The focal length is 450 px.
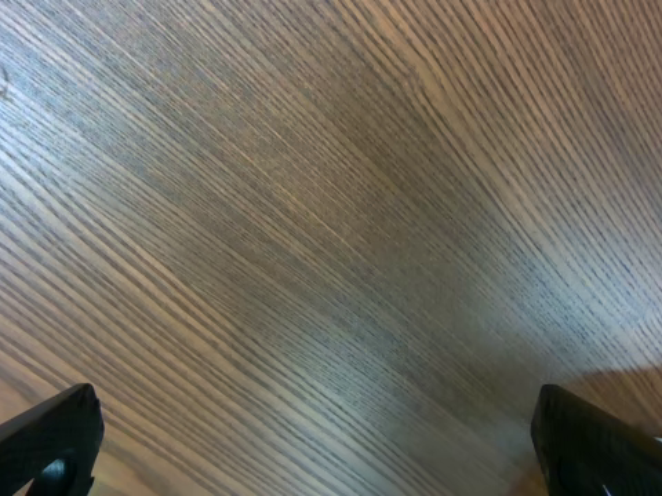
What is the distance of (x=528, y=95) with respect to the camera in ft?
0.541

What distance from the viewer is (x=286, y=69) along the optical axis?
0.517 feet

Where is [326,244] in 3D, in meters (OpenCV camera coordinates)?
(-0.002, -0.001, 0.191)

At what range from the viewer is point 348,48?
15.5cm

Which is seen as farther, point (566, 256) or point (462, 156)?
point (566, 256)

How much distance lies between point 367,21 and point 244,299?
12.4cm

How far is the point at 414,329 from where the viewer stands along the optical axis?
0.215 m

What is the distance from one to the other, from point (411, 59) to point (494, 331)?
13.2 centimetres

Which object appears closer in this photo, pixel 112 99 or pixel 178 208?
pixel 112 99

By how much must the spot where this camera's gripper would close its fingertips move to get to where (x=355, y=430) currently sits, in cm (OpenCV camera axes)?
(1.6, 6.7, 15.3)

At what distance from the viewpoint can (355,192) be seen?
180 millimetres

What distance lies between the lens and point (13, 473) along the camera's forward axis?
0.068 meters

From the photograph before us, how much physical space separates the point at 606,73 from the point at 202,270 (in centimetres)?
17.5

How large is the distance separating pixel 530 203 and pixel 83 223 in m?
0.185

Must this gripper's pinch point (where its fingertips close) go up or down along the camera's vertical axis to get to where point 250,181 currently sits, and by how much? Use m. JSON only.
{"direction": "up", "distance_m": 0.061}

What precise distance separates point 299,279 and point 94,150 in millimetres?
97

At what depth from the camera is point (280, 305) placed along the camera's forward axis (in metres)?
0.206

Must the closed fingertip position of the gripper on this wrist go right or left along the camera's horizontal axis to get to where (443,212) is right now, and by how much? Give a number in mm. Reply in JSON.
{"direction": "right", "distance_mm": 49}

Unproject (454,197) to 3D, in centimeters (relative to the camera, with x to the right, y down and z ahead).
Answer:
(5.0, -2.0, 18.3)

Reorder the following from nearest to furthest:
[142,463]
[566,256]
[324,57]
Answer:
1. [324,57]
2. [566,256]
3. [142,463]

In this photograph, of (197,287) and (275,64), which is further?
(197,287)

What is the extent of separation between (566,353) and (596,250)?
0.195 ft

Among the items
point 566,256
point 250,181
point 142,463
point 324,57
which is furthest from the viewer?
point 142,463

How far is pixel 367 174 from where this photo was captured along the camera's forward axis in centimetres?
17.7

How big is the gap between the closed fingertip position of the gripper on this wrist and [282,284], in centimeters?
10.8

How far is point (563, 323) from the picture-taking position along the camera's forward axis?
217mm

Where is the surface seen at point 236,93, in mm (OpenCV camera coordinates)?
(-34, -56, 161)
